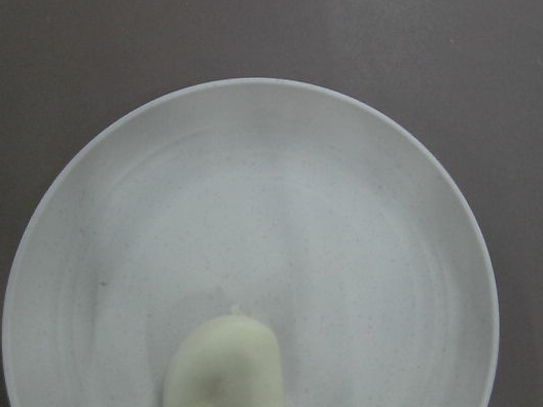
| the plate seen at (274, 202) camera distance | 228 millimetres |
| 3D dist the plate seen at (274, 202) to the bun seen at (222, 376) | 80 millimetres |
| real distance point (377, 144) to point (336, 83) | 45 millimetres |
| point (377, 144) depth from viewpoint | 224 millimetres |
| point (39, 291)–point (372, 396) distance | 150 millimetres |
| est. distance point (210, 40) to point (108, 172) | 87 millimetres |
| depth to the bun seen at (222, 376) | 208 millimetres |
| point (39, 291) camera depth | 206 millimetres |
